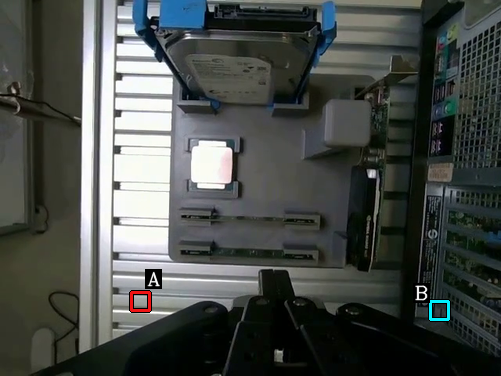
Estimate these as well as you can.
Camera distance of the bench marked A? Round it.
about 35 centimeters

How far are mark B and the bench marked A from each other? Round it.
about 32 centimeters

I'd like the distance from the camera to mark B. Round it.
about 32 centimeters

